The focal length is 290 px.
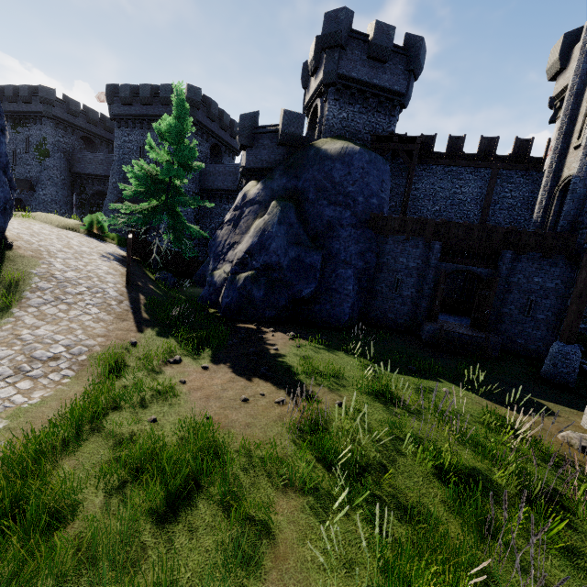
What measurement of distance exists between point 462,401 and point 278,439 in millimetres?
5555

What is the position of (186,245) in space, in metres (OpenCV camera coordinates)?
(-6.37, -2.87, 17.48)

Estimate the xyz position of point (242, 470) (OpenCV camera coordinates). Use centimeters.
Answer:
(-84, 295, 487)

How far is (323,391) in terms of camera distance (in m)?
7.60

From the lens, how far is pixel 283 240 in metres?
14.3

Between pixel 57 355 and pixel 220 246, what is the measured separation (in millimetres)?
10673

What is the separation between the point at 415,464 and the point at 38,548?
5511 mm

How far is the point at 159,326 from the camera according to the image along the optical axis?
34.5ft

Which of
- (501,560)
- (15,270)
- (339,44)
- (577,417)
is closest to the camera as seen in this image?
(501,560)

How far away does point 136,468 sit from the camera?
15.1ft

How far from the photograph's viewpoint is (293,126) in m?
17.5

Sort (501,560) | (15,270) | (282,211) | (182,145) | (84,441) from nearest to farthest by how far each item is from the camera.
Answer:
(501,560)
(84,441)
(15,270)
(282,211)
(182,145)

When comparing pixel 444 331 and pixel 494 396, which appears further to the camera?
pixel 444 331

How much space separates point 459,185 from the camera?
20.2 metres

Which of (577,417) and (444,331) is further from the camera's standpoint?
(444,331)

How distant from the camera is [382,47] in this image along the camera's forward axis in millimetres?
17625

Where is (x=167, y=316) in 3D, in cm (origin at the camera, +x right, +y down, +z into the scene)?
(-496, 92, 1155)

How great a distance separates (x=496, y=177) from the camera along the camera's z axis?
1942cm

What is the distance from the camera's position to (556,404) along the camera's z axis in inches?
350

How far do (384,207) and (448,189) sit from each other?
7.54 meters

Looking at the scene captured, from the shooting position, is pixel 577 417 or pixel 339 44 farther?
pixel 339 44

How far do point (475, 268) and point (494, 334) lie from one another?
3.38m

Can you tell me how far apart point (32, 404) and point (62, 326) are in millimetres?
3394
